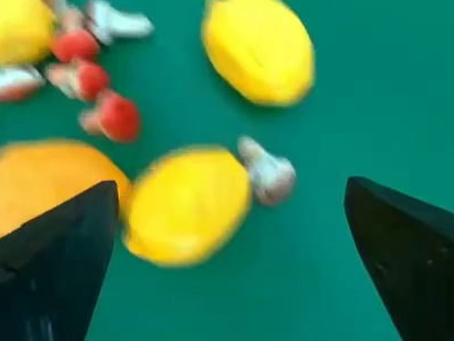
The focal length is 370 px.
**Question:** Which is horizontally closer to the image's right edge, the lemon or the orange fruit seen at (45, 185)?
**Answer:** the lemon

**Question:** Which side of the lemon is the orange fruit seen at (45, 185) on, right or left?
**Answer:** left

